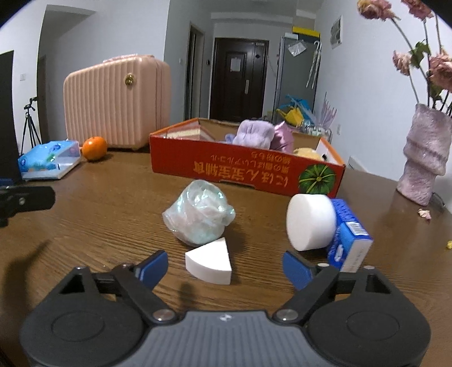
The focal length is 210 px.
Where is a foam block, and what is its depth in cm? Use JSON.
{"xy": [208, 263], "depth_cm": 17.0}
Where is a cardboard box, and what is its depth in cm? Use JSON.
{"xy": [270, 171], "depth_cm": 31.2}
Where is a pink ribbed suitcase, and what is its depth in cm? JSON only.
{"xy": [118, 100], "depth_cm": 40.0}
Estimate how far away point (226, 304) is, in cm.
15.9
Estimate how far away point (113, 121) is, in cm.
42.9
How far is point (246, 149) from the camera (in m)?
0.303
